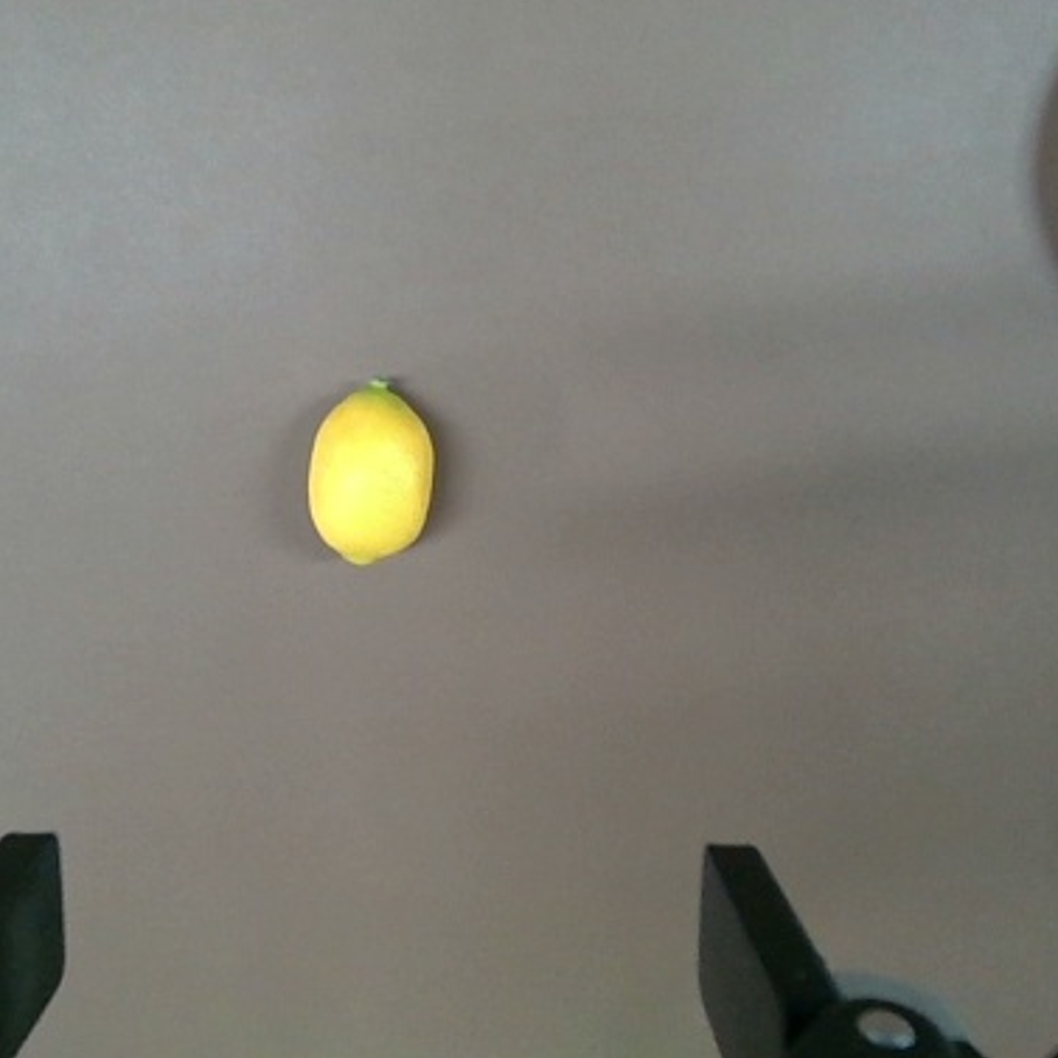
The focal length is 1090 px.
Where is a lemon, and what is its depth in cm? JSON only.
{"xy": [371, 447], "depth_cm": 52.7}
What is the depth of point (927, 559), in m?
0.602
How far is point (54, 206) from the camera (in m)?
0.555
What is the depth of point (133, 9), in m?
0.535
